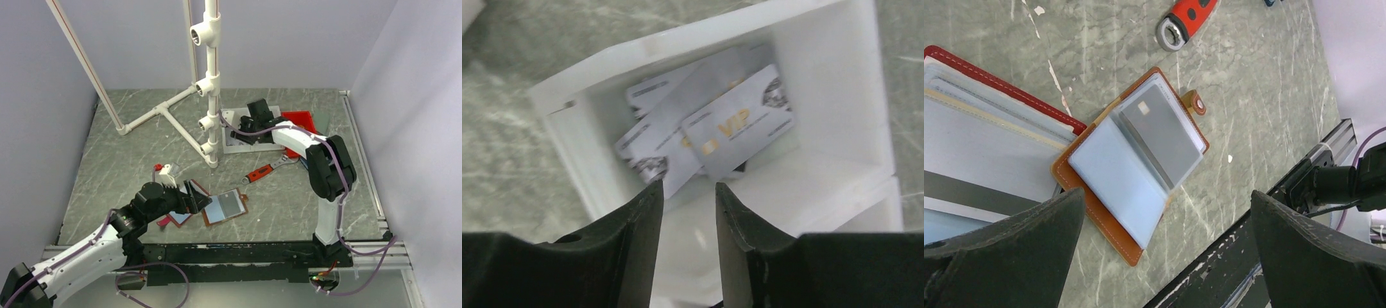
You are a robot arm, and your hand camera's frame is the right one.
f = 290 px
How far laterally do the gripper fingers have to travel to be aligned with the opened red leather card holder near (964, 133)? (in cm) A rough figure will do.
12 centimetres left, more or less.
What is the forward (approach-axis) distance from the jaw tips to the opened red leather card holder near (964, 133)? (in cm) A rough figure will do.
Approx. 3 centimetres.
